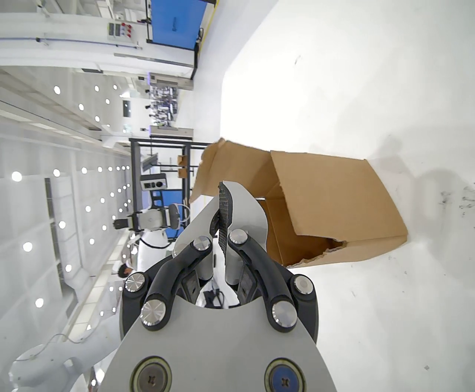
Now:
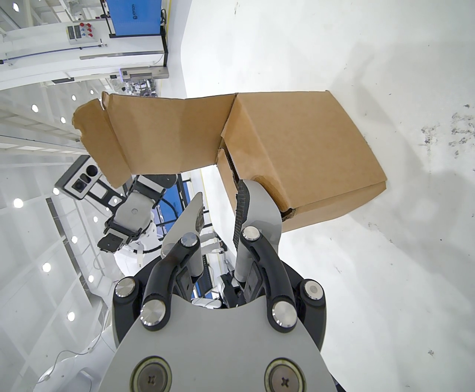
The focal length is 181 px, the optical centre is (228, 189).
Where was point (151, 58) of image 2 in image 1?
[181, 69]
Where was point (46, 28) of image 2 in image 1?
[88, 19]
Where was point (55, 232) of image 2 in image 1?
[45, 213]
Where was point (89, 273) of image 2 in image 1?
[68, 262]
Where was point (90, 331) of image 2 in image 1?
[55, 322]
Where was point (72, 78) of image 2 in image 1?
[102, 71]
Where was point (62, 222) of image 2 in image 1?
[54, 205]
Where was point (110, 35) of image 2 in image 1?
[147, 40]
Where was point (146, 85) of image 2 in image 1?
[169, 92]
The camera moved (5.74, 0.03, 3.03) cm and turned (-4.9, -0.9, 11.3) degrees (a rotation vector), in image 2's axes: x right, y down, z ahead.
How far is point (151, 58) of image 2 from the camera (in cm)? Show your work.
Same point in image 1: (181, 69)
Lens distortion: small
With the camera's turn undone = (181, 69) rotated by (4.9, 0.9, -11.3) degrees = (156, 58)
Shift in x = 156 − 151 = 5 px, too small to triangulate
Depth by eye ≈ 286.9 cm
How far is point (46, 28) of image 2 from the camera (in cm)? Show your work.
Same point in image 1: (88, 19)
Lens distortion: too large to triangulate
Depth by eye ≈ 224.4 cm
